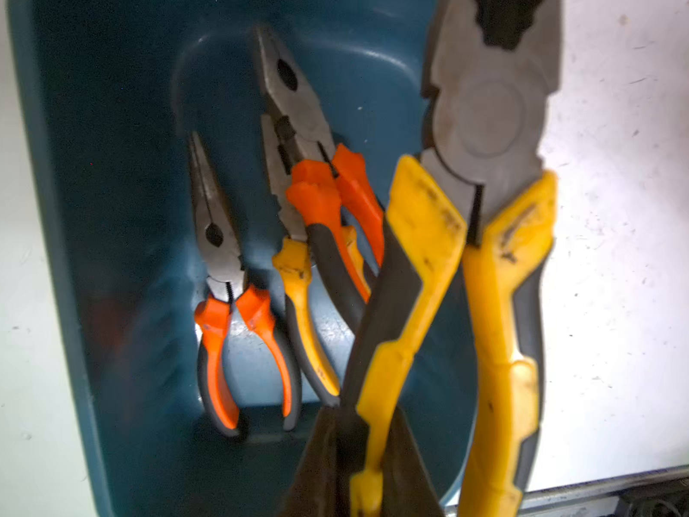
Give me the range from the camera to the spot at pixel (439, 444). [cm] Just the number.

15.8

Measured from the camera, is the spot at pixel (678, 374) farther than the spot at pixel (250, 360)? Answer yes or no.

Yes.

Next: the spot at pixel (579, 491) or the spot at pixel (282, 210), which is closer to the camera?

spot at pixel (282, 210)

